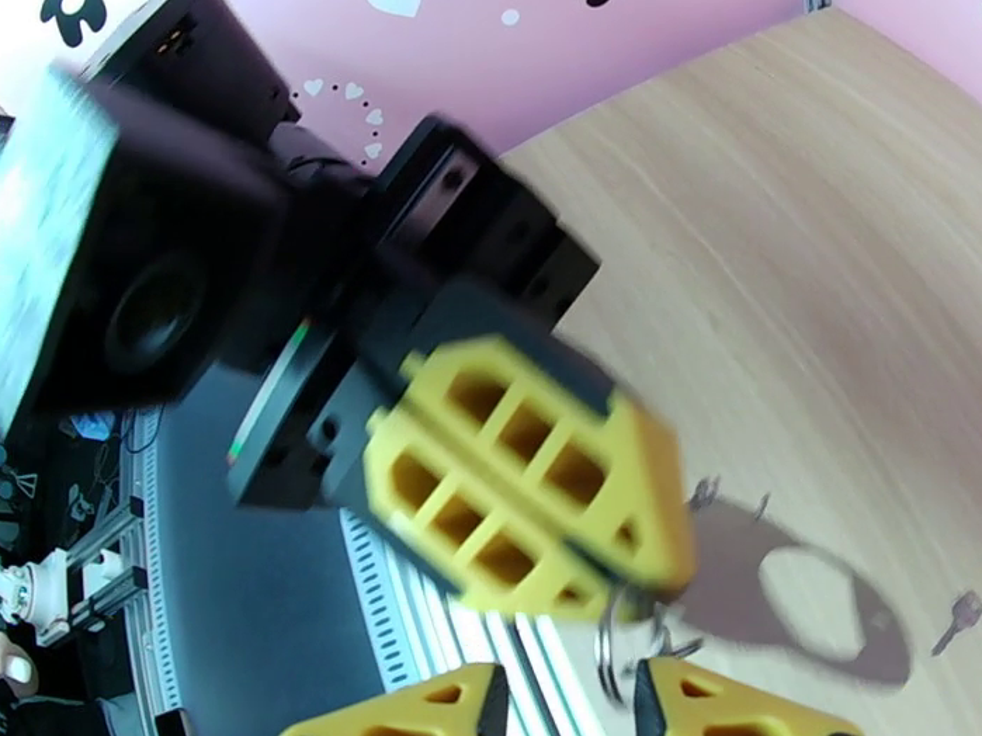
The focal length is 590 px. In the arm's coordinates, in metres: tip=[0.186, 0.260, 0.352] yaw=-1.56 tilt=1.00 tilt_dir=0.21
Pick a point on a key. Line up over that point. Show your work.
Key: at (967, 608)
Where the gripper would land: (709, 673)
Gap right in the picture ≈ 0.202 m
Gap up in the picture ≈ 0.013 m
Picture right, in the arm's axes = (cos(yaw), sin(yaw)) = (cos(-1.56), sin(-1.56)) = (0.011, -1.000)
Picture up, in the arm's axes = (-sin(yaw), cos(yaw)) = (1.000, 0.011)
Move = gap right × picture right + gap up × picture up = 0.202 × (0.011, -1.000) + 0.013 × (1.000, 0.011) = (0.015, -0.202) m
Target = tip + move = (0.186, 0.260) + (0.015, -0.202) = (0.201, 0.058) m
Length of the move = √(0.015² + (-0.202)²) = 0.203 m
Lined up before moving (within 0.02 m)? 0.203 ≥ 0.02, so no
